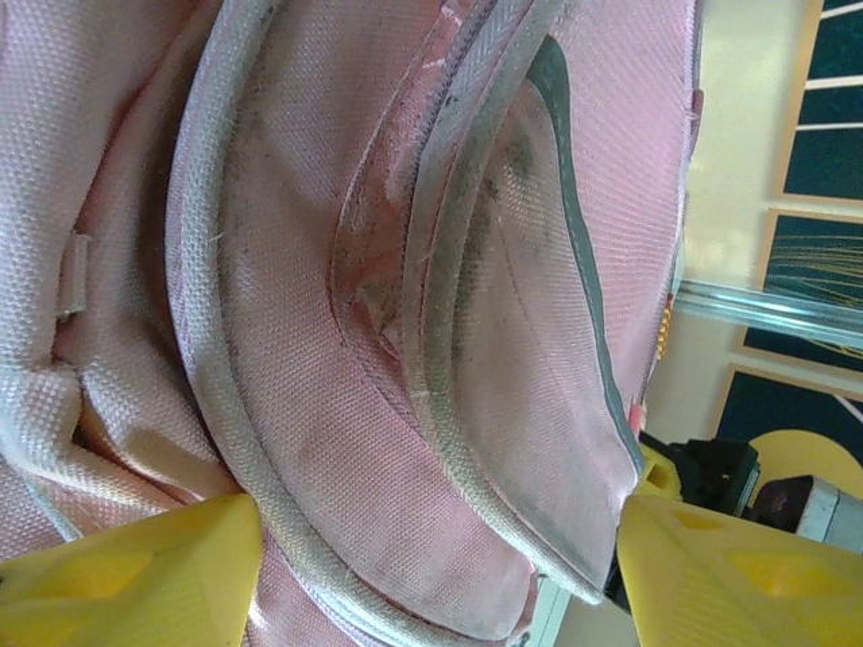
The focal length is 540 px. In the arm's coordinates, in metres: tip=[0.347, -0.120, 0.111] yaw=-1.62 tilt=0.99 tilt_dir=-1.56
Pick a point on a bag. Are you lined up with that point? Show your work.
Bag: pixel (196, 283)
Where the gripper would land if lowered vertically: (345, 476)
Error right in the picture ≈ -0.016 m
Error up in the picture ≈ 0.042 m
Picture right, in the arm's axes = (cos(yaw), sin(yaw)) = (cos(-1.62), sin(-1.62)) = (-0.049, -0.999)
Picture up, in the arm's axes = (-sin(yaw), cos(yaw)) = (0.999, -0.049)
Move = error right × picture right + error up × picture up = -0.016 × (-0.049, -0.999) + 0.042 × (0.999, -0.049) = (0.043, 0.014) m
Target = tip + move = (0.347, -0.120) + (0.043, 0.014) = (0.390, -0.106) m
Distance to move = √(0.043² + 0.014²) = 0.045 m
Lined up (within 0.02 m)? 0.045 ≥ 0.02, so no
